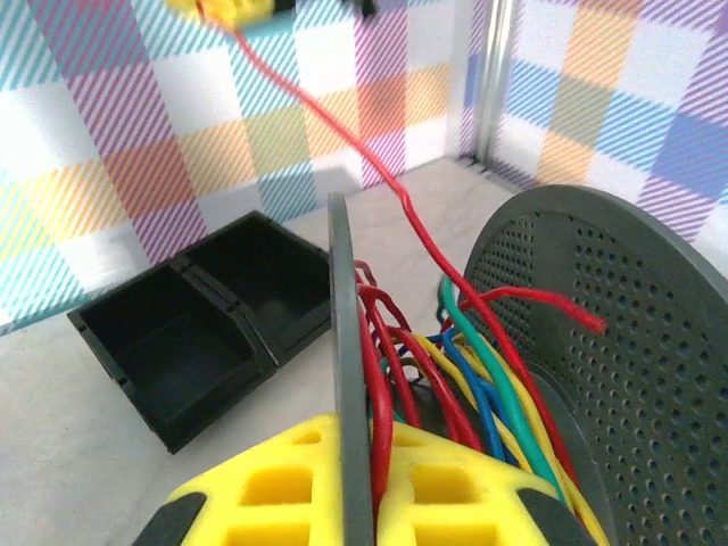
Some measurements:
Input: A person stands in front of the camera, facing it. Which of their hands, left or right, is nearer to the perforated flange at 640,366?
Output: Left
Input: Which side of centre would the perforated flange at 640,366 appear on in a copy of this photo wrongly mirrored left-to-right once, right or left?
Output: Left
